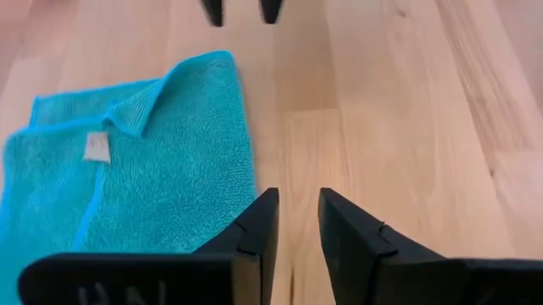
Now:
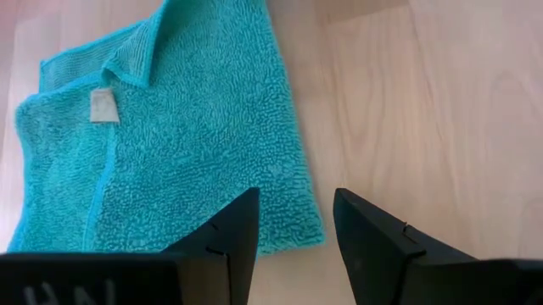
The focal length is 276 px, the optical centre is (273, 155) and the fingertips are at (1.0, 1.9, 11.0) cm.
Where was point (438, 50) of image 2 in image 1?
[354, 141]
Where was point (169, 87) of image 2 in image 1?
[157, 140]
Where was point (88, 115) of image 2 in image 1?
[80, 152]
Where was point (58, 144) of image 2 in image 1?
[44, 173]
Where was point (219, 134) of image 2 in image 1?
[195, 182]
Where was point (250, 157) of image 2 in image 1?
[218, 203]
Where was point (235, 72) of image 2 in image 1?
[213, 137]
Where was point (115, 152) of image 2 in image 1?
[103, 187]
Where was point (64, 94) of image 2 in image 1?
[59, 131]
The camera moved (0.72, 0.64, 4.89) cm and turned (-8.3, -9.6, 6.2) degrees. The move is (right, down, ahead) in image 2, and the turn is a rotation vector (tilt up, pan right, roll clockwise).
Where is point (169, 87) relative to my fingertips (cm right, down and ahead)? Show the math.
Same point in image 1: (157, 140)
Lens distortion: small
Without the rotation = (157, 140) rotated by (8.3, 9.6, -6.2) degrees = (204, 111)
Shift in x = 204 − 169 = 35 px
Pixels from centre = 204 − 273 = -69 px
Depth = (focal length × move right − pixels from centre × move ahead) ÷ shift = (276 × 0.72 − (-69) × 4.89) ÷ 35 = (198.72 − (-337.41)) ÷ 35 = 536.13 ÷ 35 = 15.3 cm
Right of the camera = (x − centre x) × depth ÷ focal length = (169 − 273) × 15.3 ÷ 276 = -5.8 cm
Down from the camera = (y − centre y) × depth ÷ focal length = (87 − 155) × 15.3 ÷ 276 = -3.8 cm
Offset = (right, down, depth) − fingertips = (-5.8, -3.8, 15.3) − (1.0, 1.9, 11.0) = (-6.8, -5.7, 4.3) cm
Would the fingertips close on that exact spot? no
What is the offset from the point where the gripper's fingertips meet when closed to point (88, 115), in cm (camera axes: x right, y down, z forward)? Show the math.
Same point in image 1: (80, 152)
Lens distortion: small
Without the rotation = (80, 152) rotated by (8.3, 9.6, -6.2) degrees = (140, 131)
Shift in x = 140 − 88 = 52 px
Pixels from centre = 140 − 273 = -133 px
Depth = (focal length × move right − pixels from centre × move ahead) ÷ shift = (276 × 0.72 − (-133) × 4.89) ÷ 52 = (198.72 − (-650.37)) ÷ 52 = 849.09 ÷ 52 = 16.3 cm
Right of the camera ≈ -11.1 cm
Down from the camera ≈ -2.4 cm
Offset = (right, down, depth) − fingertips = (-11.1, -2.4, 16.3) − (1.0, 1.9, 11.0) = (-12.1, -4.3, 5.3) cm
Would the fingertips close on that exact spot? no
